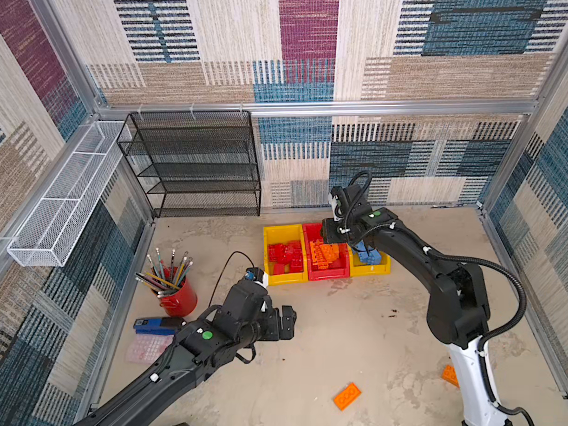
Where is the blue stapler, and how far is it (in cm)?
(148, 326), 92.4 cm
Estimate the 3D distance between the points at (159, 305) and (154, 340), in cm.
9.3
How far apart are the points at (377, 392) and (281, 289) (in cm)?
38.2
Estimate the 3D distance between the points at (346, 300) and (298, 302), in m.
0.139
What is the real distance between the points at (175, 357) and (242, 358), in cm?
15.0
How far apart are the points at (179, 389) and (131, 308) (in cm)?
59.2
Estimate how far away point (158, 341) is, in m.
0.917
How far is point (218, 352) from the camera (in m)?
0.538
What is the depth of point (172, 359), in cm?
51.1
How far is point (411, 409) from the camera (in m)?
0.821
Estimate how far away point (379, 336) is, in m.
0.937
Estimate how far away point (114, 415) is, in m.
0.442
